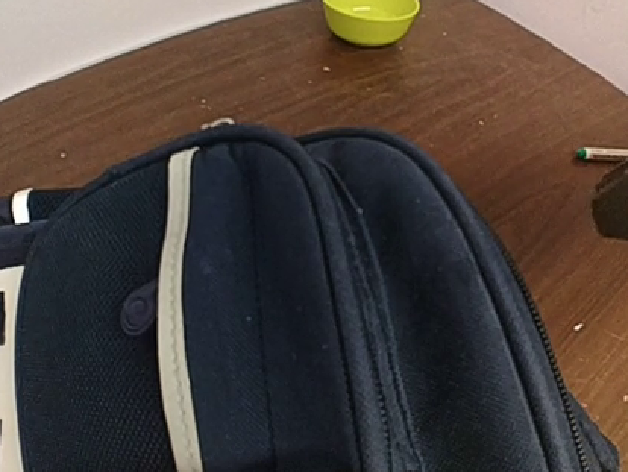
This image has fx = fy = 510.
Query: Is the spot at (x=590, y=296) less than 50 centimeters from the camera? True or false?
Result: True
Query: Find the distance between the spot at (x=261, y=449) and the camera. Roughly is fine.
Result: 11 centimeters
Query: How far does the camera sit from the spot at (x=527, y=454)? Roughly is fine.
Result: 10 centimeters
Query: depth of the spot at (x=190, y=459)
Roughly is fine.
Result: 12 centimeters
Query: How far is the spot at (x=499, y=302) from the spot at (x=190, y=459)? Roughly is fine.
Result: 8 centimeters
Query: 20 centimeters — is the spot at (x=378, y=384) closer than that to the camera? True or false?
Result: True
Query: What's the depth of the spot at (x=433, y=330) in this frame? Roughly is fine.
Result: 12 centimeters
Query: I'd like the distance from the camera to the spot at (x=499, y=302). Roughly is fine.
Result: 11 centimeters
